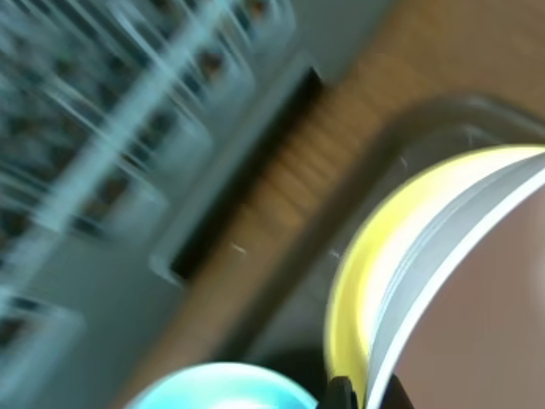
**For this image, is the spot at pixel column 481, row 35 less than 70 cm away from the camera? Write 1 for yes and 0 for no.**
1

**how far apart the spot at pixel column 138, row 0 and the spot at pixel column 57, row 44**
71 mm.

